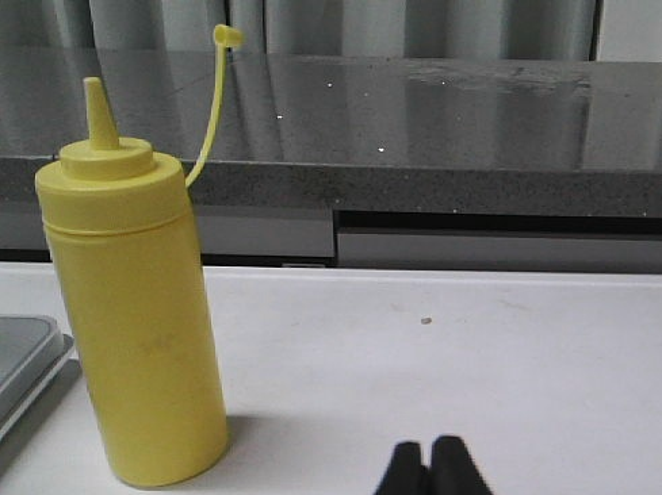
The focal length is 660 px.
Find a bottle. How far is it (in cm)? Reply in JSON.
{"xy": [121, 229], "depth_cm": 28.5}
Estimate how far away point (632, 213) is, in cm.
55.4
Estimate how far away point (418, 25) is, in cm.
109.5
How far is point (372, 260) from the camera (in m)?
0.602
